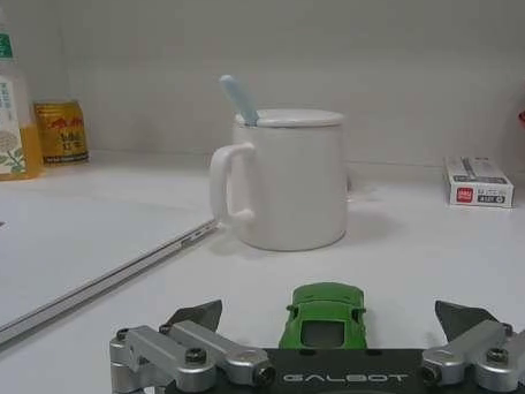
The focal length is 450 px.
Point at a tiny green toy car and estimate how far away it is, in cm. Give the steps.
Position in the image: (327, 311)
Edge pixels: (289, 315), (362, 315)
Size in pixels = 362 - 289 = 73 px
Real size ≈ 3.3 cm
Depth = focal length × real size / size in pixels = 450 × 3.3 / 73 = 20.3 cm
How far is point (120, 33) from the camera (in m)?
0.710
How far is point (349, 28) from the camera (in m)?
0.601
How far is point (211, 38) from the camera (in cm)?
66.5
